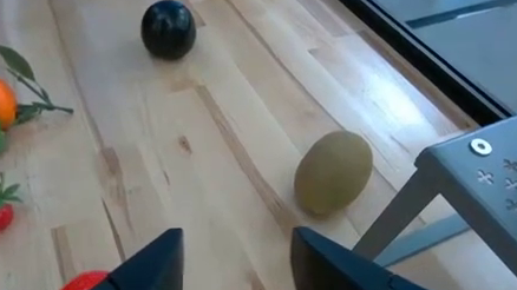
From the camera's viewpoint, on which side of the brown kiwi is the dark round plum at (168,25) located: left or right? Left
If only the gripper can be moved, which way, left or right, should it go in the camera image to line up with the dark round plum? Left
